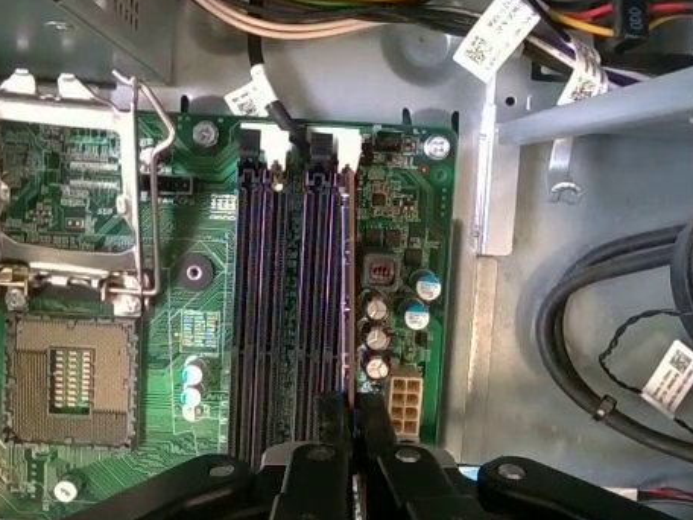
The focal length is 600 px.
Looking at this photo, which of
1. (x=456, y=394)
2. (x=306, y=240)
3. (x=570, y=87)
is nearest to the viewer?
(x=570, y=87)

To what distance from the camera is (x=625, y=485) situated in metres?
0.223

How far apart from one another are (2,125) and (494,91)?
0.507 feet

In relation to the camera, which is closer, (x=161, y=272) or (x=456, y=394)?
(x=161, y=272)

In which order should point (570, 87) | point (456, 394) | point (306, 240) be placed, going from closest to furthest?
1. point (570, 87)
2. point (306, 240)
3. point (456, 394)

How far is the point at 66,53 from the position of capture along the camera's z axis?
13.6cm

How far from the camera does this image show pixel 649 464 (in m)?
0.222

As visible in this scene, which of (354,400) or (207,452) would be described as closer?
(354,400)

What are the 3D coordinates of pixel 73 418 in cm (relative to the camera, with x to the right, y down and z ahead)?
(-8.7, 5.1, 18.9)

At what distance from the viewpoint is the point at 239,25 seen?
175mm

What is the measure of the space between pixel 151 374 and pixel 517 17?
151mm

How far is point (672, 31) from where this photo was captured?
0.191 meters

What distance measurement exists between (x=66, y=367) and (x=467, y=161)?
0.146 meters

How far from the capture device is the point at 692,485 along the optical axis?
22.1cm

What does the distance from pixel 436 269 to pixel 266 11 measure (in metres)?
0.095

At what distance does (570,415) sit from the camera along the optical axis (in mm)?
220

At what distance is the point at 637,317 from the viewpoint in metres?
0.213

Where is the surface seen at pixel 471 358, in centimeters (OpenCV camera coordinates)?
(4.3, 3.3, 21.2)

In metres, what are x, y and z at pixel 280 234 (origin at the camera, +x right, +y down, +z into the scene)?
(-0.021, -0.008, 0.185)

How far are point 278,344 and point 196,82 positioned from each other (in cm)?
8.8

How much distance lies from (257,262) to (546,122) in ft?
0.300

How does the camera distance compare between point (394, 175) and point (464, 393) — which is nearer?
point (394, 175)

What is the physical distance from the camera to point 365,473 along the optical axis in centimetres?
12.7
